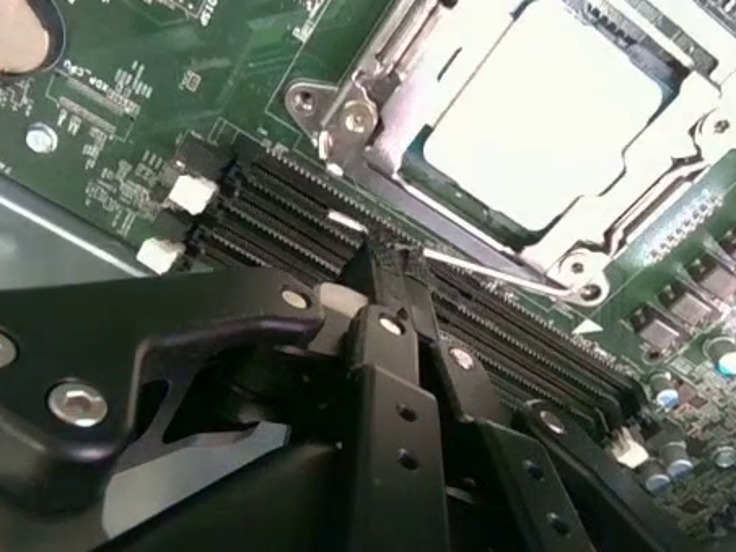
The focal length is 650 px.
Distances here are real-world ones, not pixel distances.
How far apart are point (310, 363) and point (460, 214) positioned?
75 millimetres

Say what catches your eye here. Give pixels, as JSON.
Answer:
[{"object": "thin metal wire lever", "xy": [499, 271]}]

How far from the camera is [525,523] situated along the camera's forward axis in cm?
8.1

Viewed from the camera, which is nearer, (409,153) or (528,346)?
(409,153)

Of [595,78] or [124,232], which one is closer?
[595,78]

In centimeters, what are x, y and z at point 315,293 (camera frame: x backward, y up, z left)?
(-11.8, -0.3, 1.0)

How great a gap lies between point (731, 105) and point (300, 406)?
0.120 m

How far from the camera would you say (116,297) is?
0.088 m

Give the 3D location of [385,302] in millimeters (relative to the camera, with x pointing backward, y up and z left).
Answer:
(-133, -5, -3)

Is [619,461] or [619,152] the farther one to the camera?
[619,461]

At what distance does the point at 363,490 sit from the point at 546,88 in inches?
4.21

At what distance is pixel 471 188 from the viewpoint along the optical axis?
6.31 inches

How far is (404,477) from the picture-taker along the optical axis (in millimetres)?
78

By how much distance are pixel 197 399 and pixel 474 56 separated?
0.095 m

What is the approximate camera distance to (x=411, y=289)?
0.479ft

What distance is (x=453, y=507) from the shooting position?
0.089 metres

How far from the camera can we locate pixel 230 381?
0.343 ft

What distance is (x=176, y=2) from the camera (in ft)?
0.485
